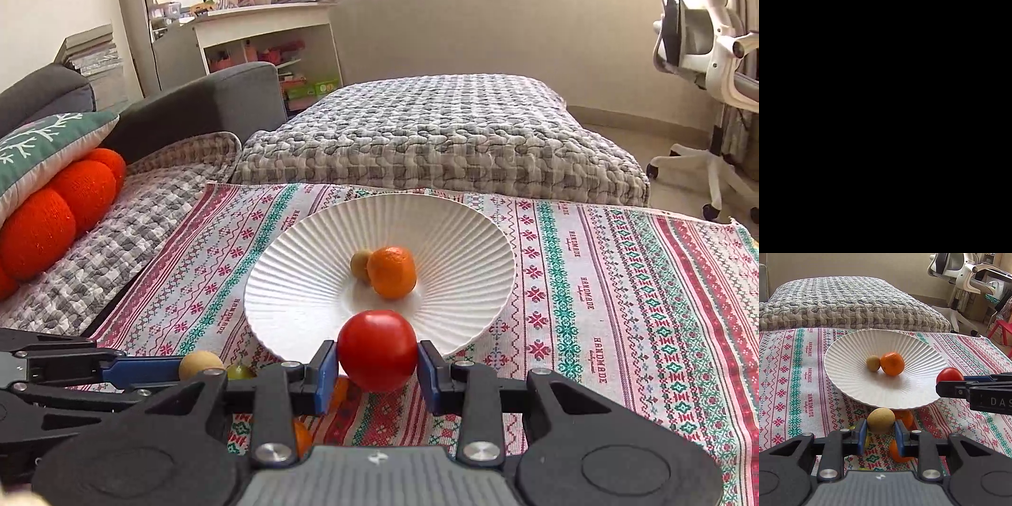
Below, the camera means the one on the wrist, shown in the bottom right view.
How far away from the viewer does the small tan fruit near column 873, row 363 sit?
Approximately 30.2 cm
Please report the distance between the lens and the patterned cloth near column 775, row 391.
Approximately 24.1 cm
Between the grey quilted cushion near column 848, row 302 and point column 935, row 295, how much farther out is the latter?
Approximately 160.6 cm
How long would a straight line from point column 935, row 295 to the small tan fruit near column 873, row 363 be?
Approximately 214.4 cm
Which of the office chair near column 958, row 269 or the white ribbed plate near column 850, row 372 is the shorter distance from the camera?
The white ribbed plate
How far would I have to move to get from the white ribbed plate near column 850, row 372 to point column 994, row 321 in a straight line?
Approximately 185.2 cm
